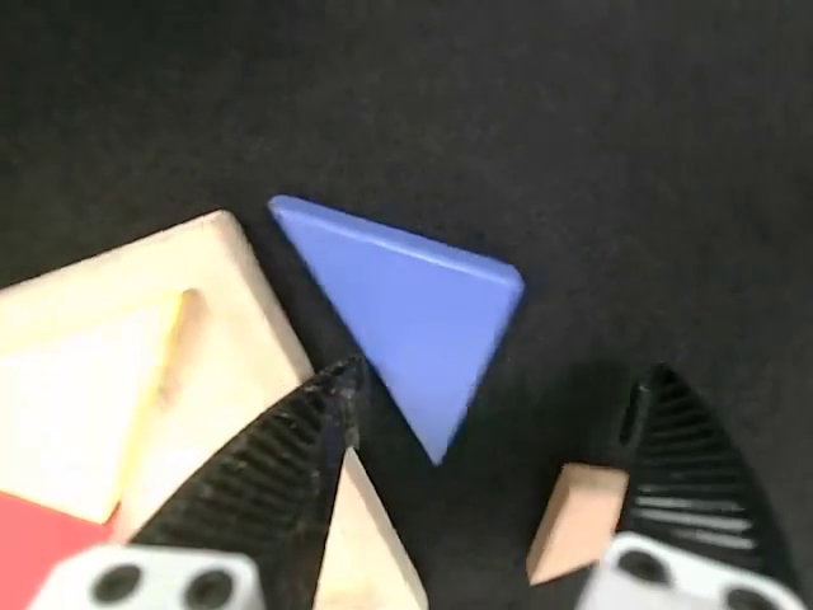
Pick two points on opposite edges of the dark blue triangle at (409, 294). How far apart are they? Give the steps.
Actual size ≈ 3.1 cm
Edge pixels: (351, 333), (475, 253)
Size in the image = √((475 - 351)² + (333 - 253)²) = 148 px
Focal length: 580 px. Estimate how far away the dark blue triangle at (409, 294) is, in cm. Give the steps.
Depth = focal length · actual size / size in the image = 580 · 3.1 / 148 = 12.1 cm
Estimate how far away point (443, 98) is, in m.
0.105
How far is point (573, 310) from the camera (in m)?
0.126
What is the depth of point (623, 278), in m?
0.123
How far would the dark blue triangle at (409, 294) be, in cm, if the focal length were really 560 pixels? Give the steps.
Depth = focal length · actual size / size in the image = 560 · 3.1 / 148 = 11.7 cm
